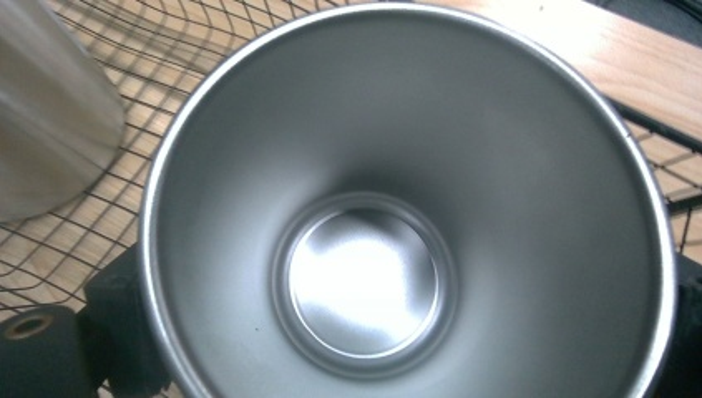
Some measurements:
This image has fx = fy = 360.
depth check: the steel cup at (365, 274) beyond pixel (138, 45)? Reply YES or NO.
NO
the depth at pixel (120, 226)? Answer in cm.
~15.8 cm
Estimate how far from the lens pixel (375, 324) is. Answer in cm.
~11.7 cm
